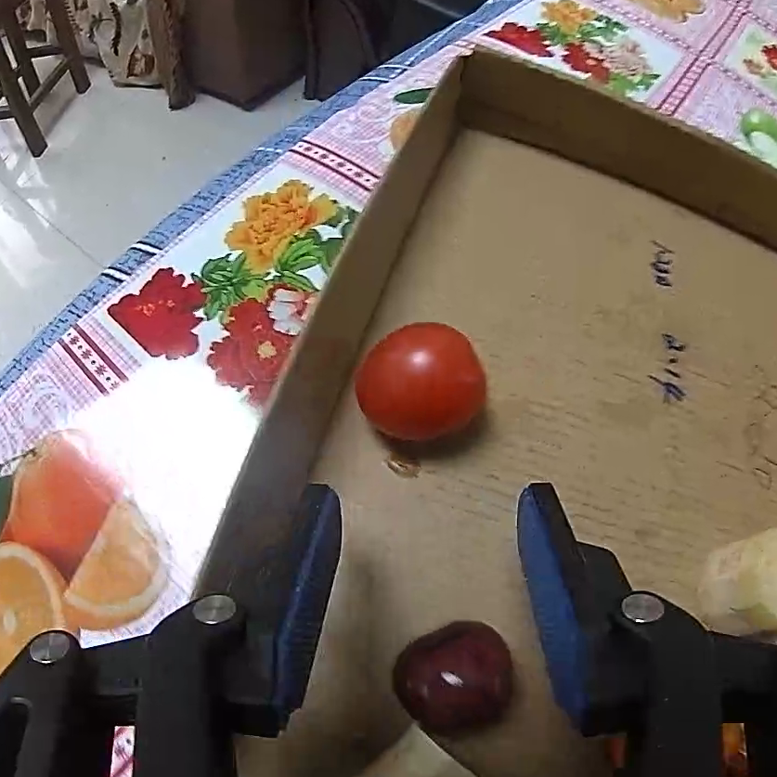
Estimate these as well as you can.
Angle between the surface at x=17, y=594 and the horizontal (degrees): 2
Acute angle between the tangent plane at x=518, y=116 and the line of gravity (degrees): 9
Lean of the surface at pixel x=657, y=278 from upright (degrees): 88
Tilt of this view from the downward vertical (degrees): 25
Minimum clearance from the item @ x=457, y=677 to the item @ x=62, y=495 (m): 0.095
